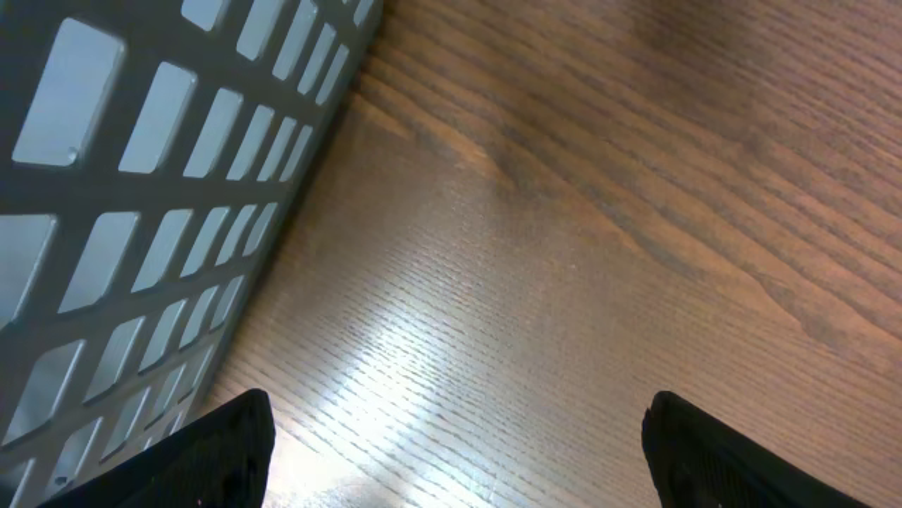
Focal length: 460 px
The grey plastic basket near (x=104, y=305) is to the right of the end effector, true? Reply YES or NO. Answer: NO
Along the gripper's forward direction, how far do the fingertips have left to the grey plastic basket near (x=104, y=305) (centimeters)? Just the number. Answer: 2.7
